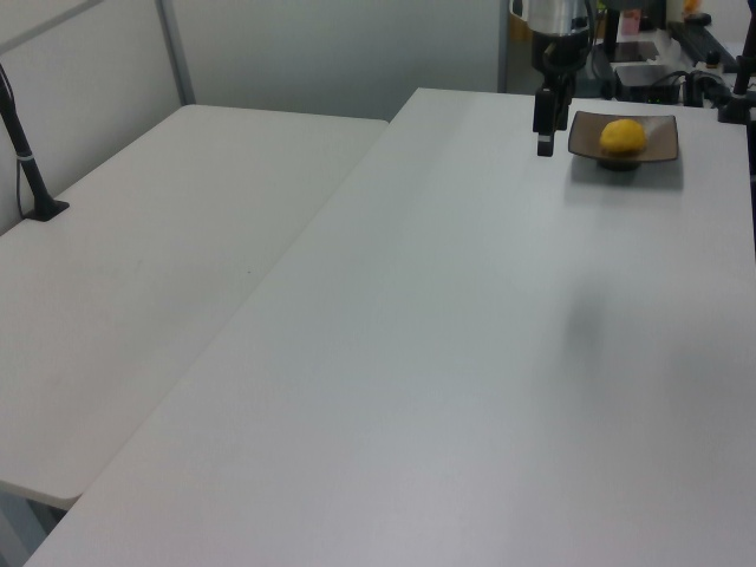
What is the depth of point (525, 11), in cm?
97.1
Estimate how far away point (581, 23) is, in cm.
91.9
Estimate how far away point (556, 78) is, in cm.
97.3
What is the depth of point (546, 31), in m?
0.938
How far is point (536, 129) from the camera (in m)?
0.987
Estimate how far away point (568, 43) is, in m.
0.944
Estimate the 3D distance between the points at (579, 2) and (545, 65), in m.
0.091
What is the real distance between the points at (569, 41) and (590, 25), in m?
0.031
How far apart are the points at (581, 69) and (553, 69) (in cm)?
4.1
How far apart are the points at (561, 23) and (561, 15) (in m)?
0.009
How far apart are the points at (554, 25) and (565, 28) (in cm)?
1.4
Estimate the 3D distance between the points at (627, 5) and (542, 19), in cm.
13.7
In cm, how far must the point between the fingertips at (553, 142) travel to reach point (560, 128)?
4.4
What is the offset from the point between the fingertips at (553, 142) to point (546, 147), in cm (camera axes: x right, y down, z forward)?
-2.3, 1.7, -5.2
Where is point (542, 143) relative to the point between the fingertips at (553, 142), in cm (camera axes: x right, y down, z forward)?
-2.8, 1.2, -5.3
